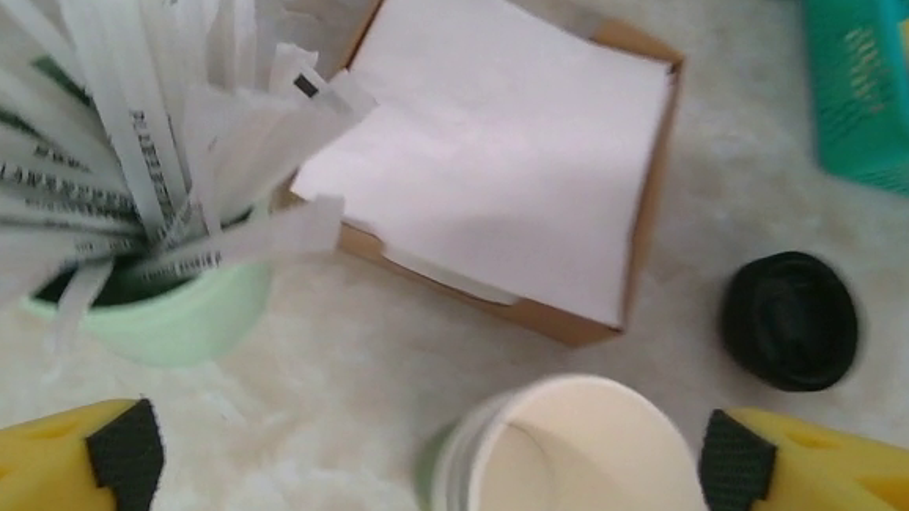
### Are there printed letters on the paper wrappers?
Yes, the white wrappers have dark letters printed on them.

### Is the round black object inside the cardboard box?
No, the round black object is on the table outside the box.

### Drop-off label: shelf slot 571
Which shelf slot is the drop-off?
Slot 571

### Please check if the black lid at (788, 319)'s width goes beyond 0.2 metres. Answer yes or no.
No

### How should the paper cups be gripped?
Grip them gently around the sides so the thin walls don't get crushed.

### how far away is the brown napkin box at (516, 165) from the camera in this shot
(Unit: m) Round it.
0.38

